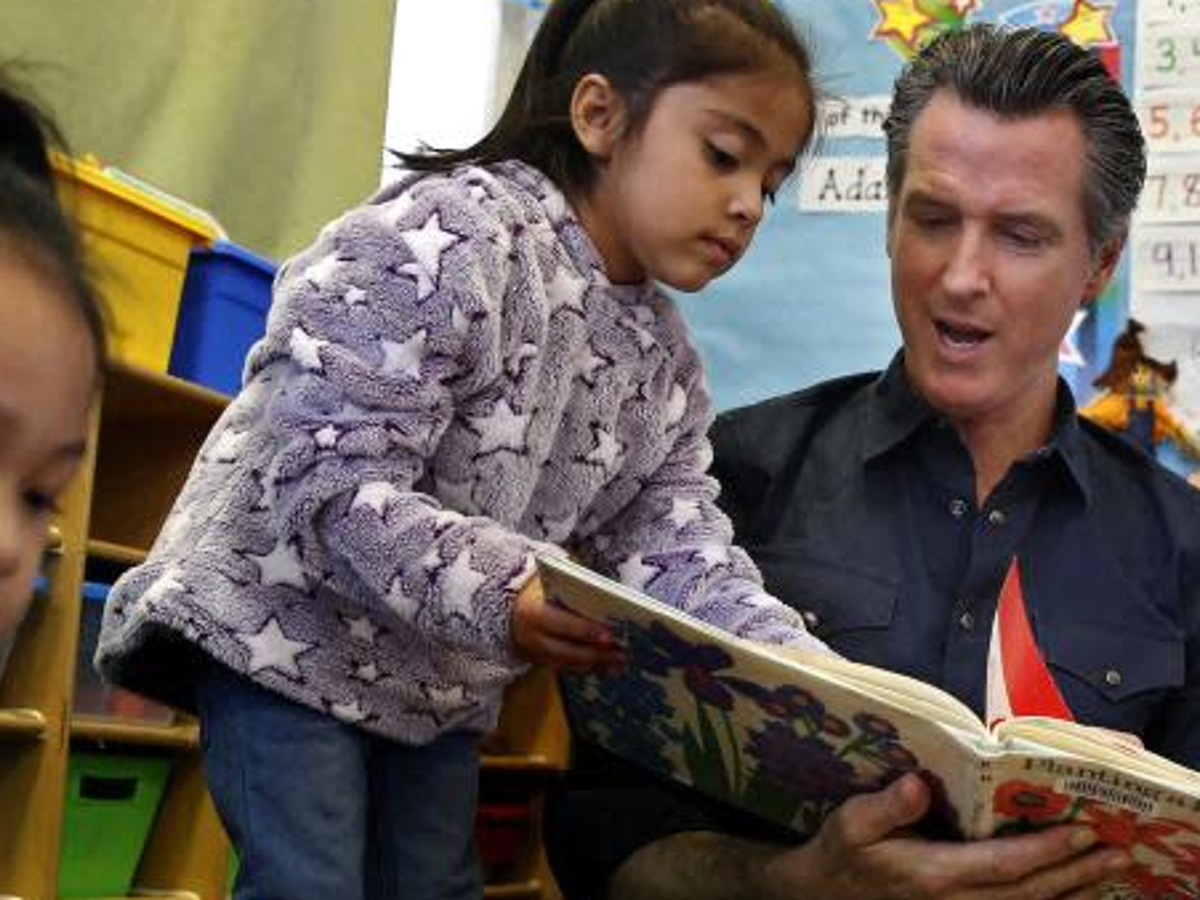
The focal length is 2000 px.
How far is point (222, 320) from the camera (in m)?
2.129
